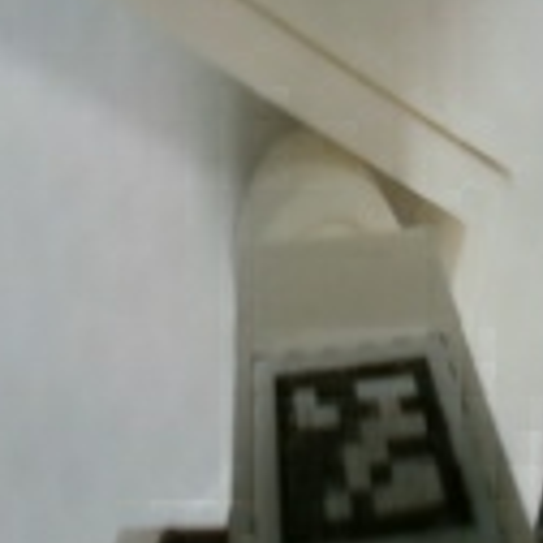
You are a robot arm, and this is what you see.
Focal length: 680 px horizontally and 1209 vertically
> Need to know the nearer one: the point at x=213, y=303 or the point at x=364, y=2.
The point at x=364, y=2.
> Okay, the point at x=532, y=234 versus the point at x=135, y=316: which one's closer to the camera?
The point at x=532, y=234.
> Give me the direct distance from the point at x=135, y=316 to the point at x=532, y=234. Report lengths in m.
0.077 m.
> Tell me the distance from the camera to the point at x=527, y=368. Report lengths in m.
0.121 m.
> depth of the point at x=161, y=234
Report lengths in m.
0.137 m.
